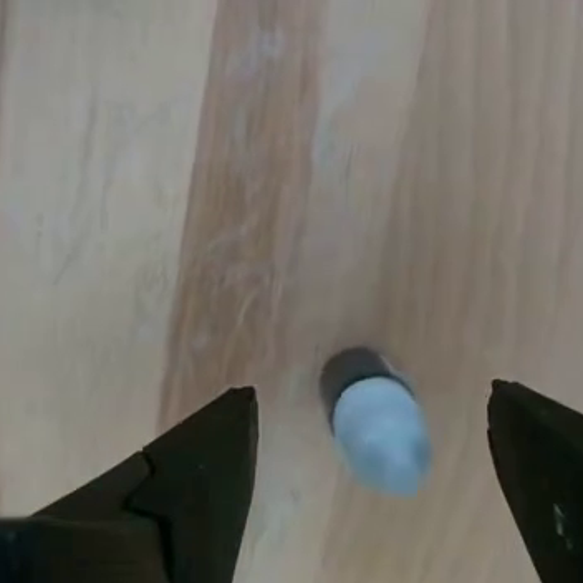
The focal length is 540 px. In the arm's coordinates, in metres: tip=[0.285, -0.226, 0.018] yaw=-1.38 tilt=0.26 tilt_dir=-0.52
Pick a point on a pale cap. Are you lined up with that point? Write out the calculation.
Pale cap: at (375, 426)
Going straight down, the gripper lands at: (368, 397)
Offset right in the image ≈ -0.004 m
Offset up in the image ≈ 0.001 m
Image right, in the arm's axes = (cos(yaw), sin(yaw)) = (cos(-1.38), sin(-1.38)) = (0.190, -0.982)
Image up, in the arm's axes = (-sin(yaw), cos(yaw)) = (0.982, 0.190)
Move = offset right * image right + offset up * image up = -0.004 * (0.190, -0.982) + 0.001 * (0.982, 0.190) = (0.000, 0.004) m
Goal = tip + move = (0.285, -0.226) + (0.000, 0.004) = (0.285, -0.222) m
Distance to move = sqrt(0.000^2 + 0.004^2) = 0.004 m
Lined up (within 0.02 m)? 0.004 < 0.02, so yes
